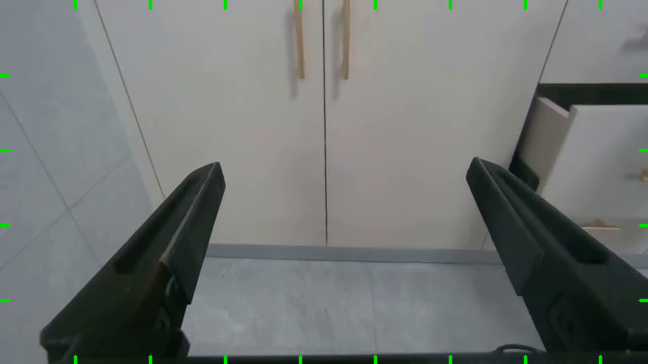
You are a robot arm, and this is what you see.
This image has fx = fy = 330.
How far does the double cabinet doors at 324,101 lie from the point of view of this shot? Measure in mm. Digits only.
645
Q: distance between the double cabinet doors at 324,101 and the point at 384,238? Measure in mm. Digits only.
396
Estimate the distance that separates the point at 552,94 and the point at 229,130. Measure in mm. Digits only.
635
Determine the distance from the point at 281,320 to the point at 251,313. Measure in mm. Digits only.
80
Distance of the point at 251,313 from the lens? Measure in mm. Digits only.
840
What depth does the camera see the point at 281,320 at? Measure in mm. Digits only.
828
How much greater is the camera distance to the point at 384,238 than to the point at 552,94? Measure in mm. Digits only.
232
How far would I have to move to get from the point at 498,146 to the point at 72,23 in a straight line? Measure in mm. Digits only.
815
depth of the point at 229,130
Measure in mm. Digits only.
684
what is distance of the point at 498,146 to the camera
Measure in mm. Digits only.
688
